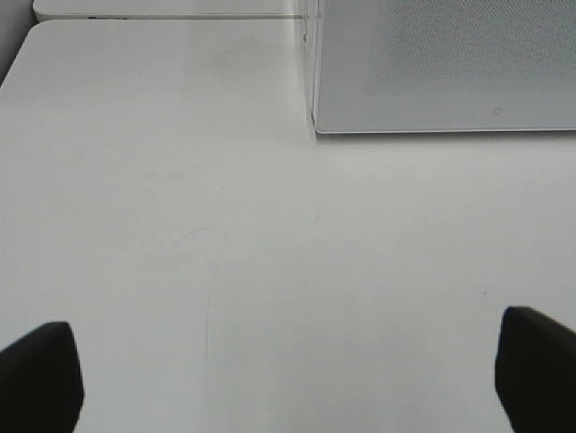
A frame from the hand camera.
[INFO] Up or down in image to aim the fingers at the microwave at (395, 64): up
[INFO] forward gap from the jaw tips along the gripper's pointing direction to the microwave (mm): 398
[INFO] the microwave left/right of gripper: right
